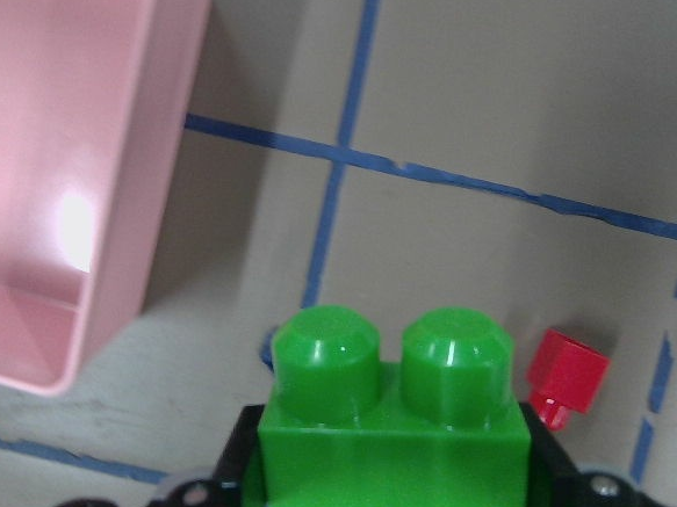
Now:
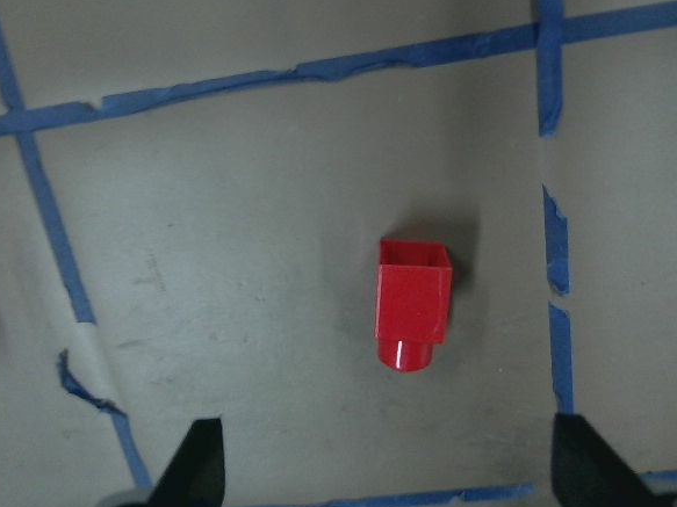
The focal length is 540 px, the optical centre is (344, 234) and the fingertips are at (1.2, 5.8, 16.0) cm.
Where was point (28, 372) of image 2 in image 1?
[238, 333]
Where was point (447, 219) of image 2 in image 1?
[598, 330]
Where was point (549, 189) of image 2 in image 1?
[669, 335]
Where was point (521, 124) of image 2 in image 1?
[665, 286]
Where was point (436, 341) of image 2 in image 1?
[580, 411]
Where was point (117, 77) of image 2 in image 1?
[423, 154]
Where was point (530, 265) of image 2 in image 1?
[640, 383]
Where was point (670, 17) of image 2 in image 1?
out of view
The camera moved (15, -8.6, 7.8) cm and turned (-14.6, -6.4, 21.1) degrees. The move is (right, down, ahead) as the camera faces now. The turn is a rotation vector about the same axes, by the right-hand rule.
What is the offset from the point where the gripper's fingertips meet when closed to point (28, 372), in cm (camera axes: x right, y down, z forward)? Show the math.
Same point in image 1: (238, 333)
Lens distortion: small
Without the rotation = (238, 333) rotated by (14.6, 6.4, -21.1) degrees = (317, 216)
Shift in x = 317 − 28 = 289 px
Pixels from centre = 317 − 344 = -27 px
Depth = (focal length × move right − pixels from centre × move ahead) / shift = (540 × 15 − (-27) × 7.8) / 289 = (8100 − (-210.6)) / 289 = 8310.6 / 289 = 28.8 cm
Right of the camera = (x − centre x) × depth / focal length = (28 − 344) × 28.8 / 540 = -16.9 cm
Down from the camera = (y − centre y) × depth / focal length = (372 − 234) × 28.8 / 540 = 7.4 cm
Offset = (right, down, depth) − fingertips = (-16.9, 7.4, 28.8) − (1.2, 5.8, 16.0) = (-18.1, 1.6, 12.8) cm
Between the fingers? no
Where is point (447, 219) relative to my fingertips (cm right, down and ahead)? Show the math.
Same point in image 1: (598, 330)
Lens distortion: small
Without the rotation = (598, 330) rotated by (14.6, 6.4, -21.1) degrees = (671, 79)
Shift in x = 671 − 447 = 224 px
Pixels from centre = 671 − 344 = 327 px
Depth = (focal length × move right − pixels from centre × move ahead) / shift = (540 × 15 − 327 × 7.8) / 224 = (8100 − 2550.6) / 224 = 5549.4 / 224 = 24.8 cm
Right of the camera = (x − centre x) × depth / focal length = (447 − 344) × 24.8 / 540 = 4.7 cm
Down from the camera = (y − centre y) × depth / focal length = (219 − 234) × 24.8 / 540 = -0.7 cm
Offset = (right, down, depth) − fingertips = (4.7, -0.7, 24.8) − (1.2, 5.8, 16.0) = (3.5, -6.5, 8.8) cm
Between the fingers? no
